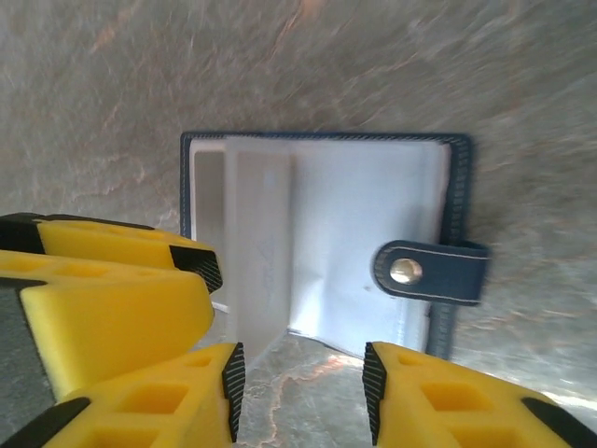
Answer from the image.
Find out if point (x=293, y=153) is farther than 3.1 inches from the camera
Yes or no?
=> Yes.
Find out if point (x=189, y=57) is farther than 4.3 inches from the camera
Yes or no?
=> Yes.
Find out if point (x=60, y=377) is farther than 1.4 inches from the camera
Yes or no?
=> Yes.
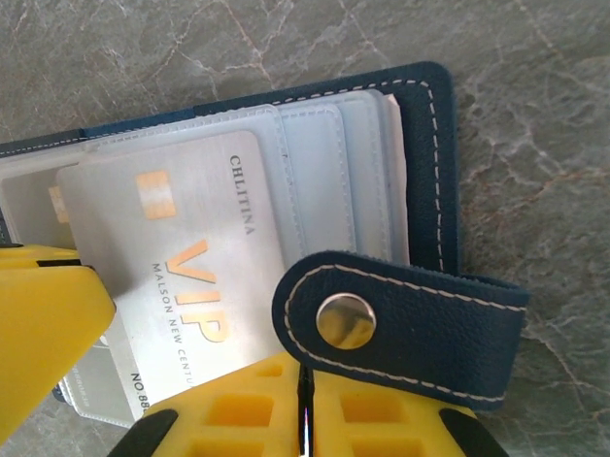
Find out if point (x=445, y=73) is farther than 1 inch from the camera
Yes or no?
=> Yes.
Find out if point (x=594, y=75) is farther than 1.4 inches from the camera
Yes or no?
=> Yes.
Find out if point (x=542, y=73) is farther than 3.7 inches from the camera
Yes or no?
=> No.
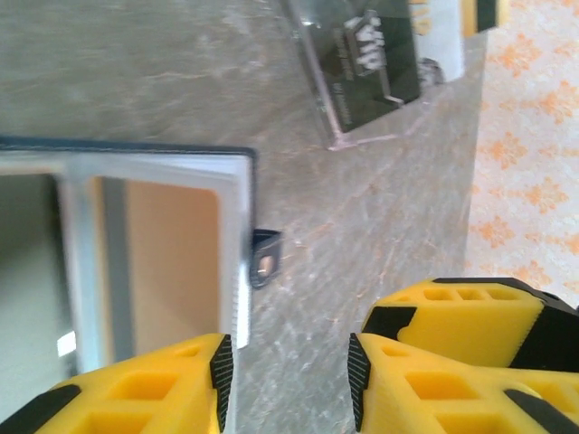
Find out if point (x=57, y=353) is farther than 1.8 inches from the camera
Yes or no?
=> Yes.
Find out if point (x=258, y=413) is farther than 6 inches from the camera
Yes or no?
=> Yes.
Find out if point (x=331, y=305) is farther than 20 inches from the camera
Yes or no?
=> No.
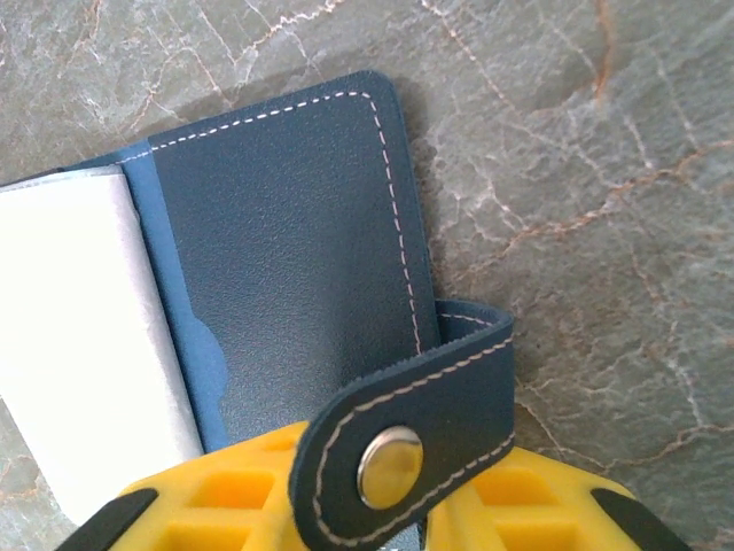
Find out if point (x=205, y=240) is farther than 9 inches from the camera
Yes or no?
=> No.
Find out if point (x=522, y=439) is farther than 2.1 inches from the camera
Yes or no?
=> Yes.
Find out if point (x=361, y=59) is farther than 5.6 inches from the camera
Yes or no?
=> No.
